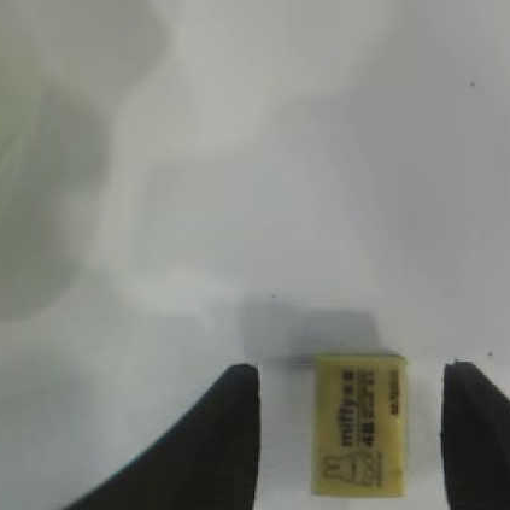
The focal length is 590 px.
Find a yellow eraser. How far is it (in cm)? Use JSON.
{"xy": [359, 425], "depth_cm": 13.7}
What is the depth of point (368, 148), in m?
0.155
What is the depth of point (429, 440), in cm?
14.8
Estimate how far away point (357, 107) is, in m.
0.156
